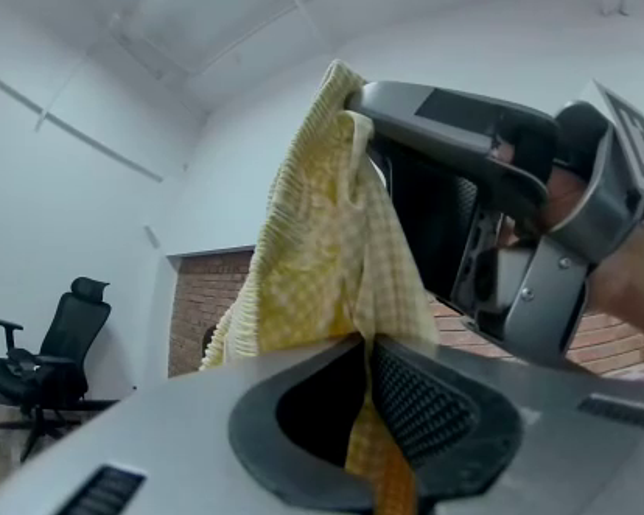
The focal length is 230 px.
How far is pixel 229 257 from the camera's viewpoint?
1744mm

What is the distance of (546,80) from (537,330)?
4.595 feet

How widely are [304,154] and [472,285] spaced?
0.412 feet

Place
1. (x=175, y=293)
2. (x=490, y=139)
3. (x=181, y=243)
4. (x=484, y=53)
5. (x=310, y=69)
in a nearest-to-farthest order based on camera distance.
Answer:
(x=490, y=139), (x=484, y=53), (x=310, y=69), (x=181, y=243), (x=175, y=293)

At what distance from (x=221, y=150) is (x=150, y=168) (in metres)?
0.788

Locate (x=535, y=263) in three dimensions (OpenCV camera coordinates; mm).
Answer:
(98, 7, 82)

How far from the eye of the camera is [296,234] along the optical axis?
0.392 feet

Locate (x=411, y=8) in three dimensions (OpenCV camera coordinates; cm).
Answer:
(58.8, -183.3, 106.3)

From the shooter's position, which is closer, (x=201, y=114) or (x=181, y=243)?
(x=181, y=243)

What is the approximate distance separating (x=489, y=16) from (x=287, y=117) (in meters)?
1.631

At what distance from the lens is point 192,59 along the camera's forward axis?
1839 millimetres

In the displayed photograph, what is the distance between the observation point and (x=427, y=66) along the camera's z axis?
994 millimetres

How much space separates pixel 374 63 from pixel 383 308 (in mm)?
1750

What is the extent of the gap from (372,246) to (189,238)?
6.909 feet

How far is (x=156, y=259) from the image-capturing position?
6.769 feet

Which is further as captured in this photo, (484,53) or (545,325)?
(484,53)

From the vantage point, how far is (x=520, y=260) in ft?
0.286

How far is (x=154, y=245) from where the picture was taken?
206.4 centimetres

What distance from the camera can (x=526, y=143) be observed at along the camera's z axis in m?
0.075

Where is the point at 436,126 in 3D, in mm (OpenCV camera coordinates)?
(52, -60, 89)

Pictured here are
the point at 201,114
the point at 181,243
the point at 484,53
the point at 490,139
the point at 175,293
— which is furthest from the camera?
the point at 201,114

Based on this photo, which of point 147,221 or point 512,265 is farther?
point 147,221

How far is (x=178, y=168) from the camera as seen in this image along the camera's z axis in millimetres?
2233
